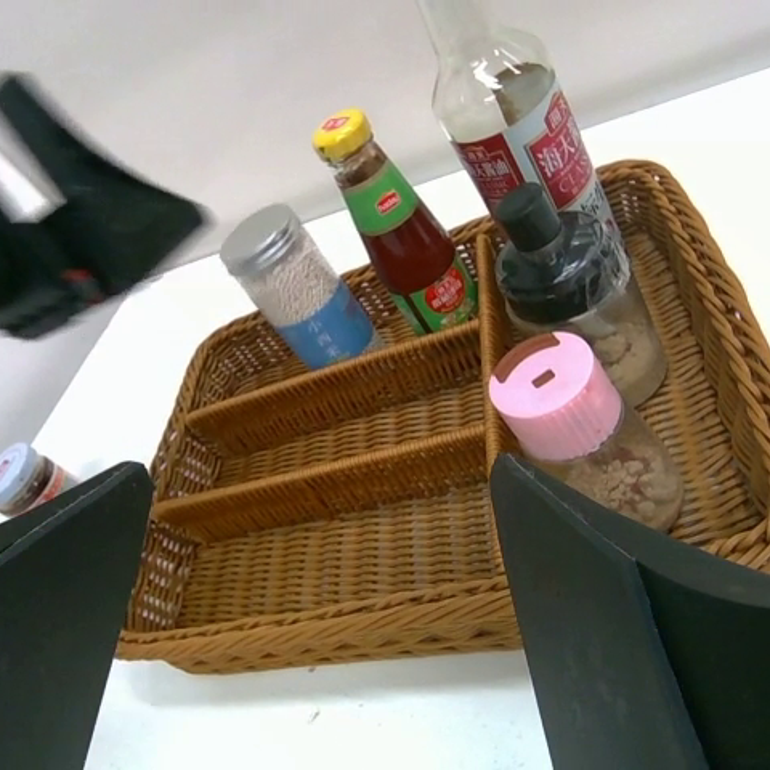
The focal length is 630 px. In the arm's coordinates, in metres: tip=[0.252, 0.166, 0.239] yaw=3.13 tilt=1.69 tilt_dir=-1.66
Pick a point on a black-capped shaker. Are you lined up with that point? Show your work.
Black-capped shaker: at (559, 257)
Going straight down, the gripper lands at: (587, 740)
Gap right in the picture ~ 0.073 m (measured in the arm's xy plane; from this camera angle, the point appears left of the landing spot)
Gap up in the picture ~ 0.164 m
Picture right, in the arm's axes = (cos(yaw), sin(yaw)) = (cos(3.13), sin(3.13)) = (-1.000, 0.012)
Picture up, in the arm's axes = (-sin(yaw), cos(yaw)) = (-0.012, -1.000)
Move = gap right * picture right + gap up * picture up = 0.073 * (-1.000, 0.012) + 0.164 * (-0.012, -1.000) = (-0.075, -0.163) m
Goal = tip + move = (0.252, 0.166) + (-0.075, -0.163) = (0.177, 0.003) m
Length of the move = sqrt((-0.075)**2 + (-0.163)**2) = 0.179 m
Lined up (within 0.02 m)? 0.179 >= 0.02, so no
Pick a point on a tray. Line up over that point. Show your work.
Tray: at (305, 623)
Going straight down, the gripper lands at: (587, 740)
Gap right in the picture ~ -0.110 m
Gap up in the picture ~ 0.061 m
Picture right, in the arm's axes = (cos(yaw), sin(yaw)) = (cos(3.13), sin(3.13)) = (-1.000, 0.012)
Picture up, in the arm's axes = (-sin(yaw), cos(yaw)) = (-0.012, -1.000)
Move = gap right * picture right + gap up * picture up = -0.110 * (-1.000, 0.012) + 0.061 * (-0.012, -1.000) = (0.109, -0.062) m
Goal = tip + move = (0.252, 0.166) + (0.109, -0.062) = (0.361, 0.104) m
Length of the move = sqrt(0.109**2 + (-0.062)**2) = 0.125 m
Lined up before the move (within 0.02 m)? 0.125 >= 0.02, so no
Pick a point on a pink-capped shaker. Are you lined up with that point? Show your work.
Pink-capped shaker: at (570, 421)
Going straight down, the gripper lands at: (587, 740)
Gap right in the picture ~ 0.049 m (measured in the arm's xy plane; from this camera angle, the point appears left of the landing spot)
Gap up in the picture ~ 0.081 m
Picture right, in the arm's axes = (cos(yaw), sin(yaw)) = (cos(3.13), sin(3.13)) = (-1.000, 0.012)
Picture up, in the arm's axes = (-sin(yaw), cos(yaw)) = (-0.012, -1.000)
Move = gap right * picture right + gap up * picture up = 0.049 * (-1.000, 0.012) + 0.081 * (-0.012, -1.000) = (-0.050, -0.080) m
Goal = tip + move = (0.252, 0.166) + (-0.050, -0.080) = (0.202, 0.086) m
Length of the move = sqrt((-0.050)**2 + (-0.080)**2) = 0.094 m
Lined up (within 0.02 m)? 0.094 >= 0.02, so no
